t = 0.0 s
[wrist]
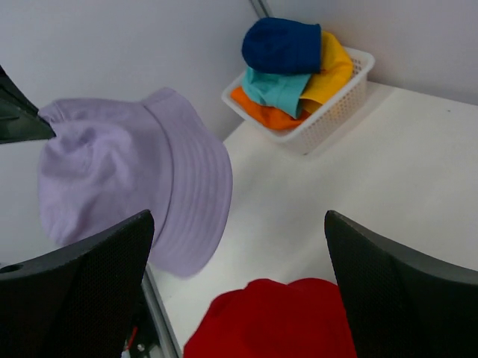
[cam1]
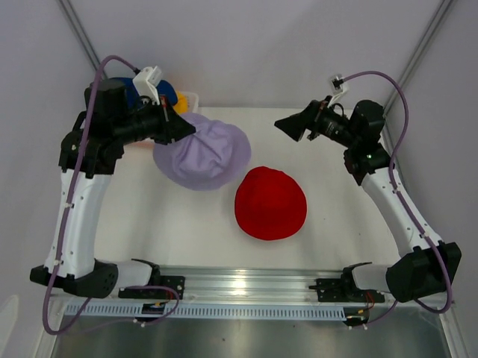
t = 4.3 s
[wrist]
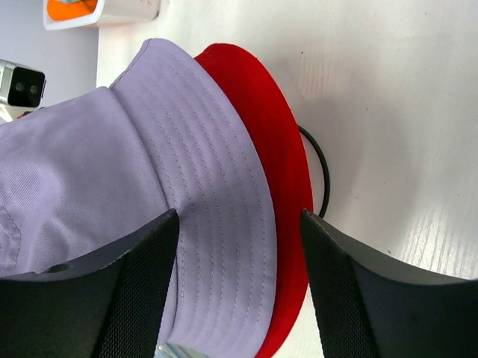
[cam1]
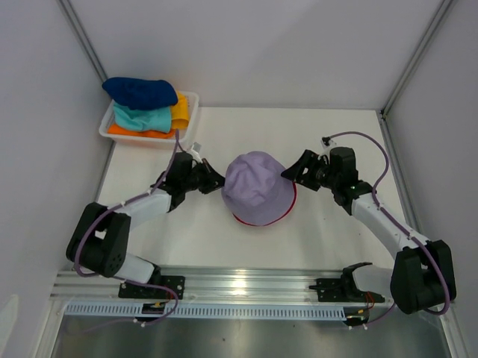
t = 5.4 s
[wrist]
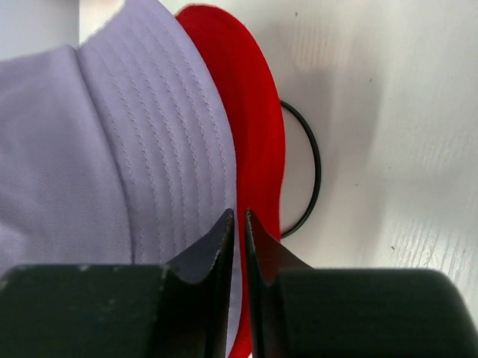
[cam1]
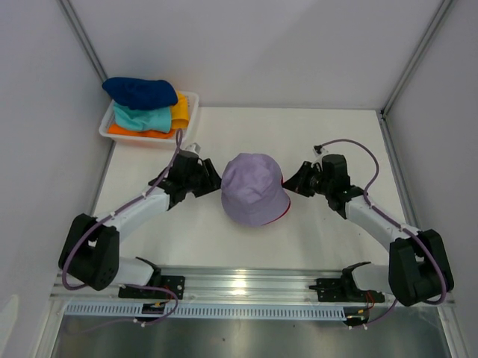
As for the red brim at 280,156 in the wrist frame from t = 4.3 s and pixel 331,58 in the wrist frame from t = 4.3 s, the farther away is pixel 331,58 in the wrist frame from t = 4.3 s.
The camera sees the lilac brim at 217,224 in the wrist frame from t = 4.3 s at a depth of 16 centimeters.
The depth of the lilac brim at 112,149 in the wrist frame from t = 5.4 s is 13 centimeters.
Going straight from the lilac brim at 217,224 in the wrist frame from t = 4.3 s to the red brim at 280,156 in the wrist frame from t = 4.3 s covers 5 centimeters.
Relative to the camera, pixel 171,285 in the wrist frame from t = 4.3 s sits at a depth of 15 centimeters.
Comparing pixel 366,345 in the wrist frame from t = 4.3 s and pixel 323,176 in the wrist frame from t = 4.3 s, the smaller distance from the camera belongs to pixel 366,345 in the wrist frame from t = 4.3 s.
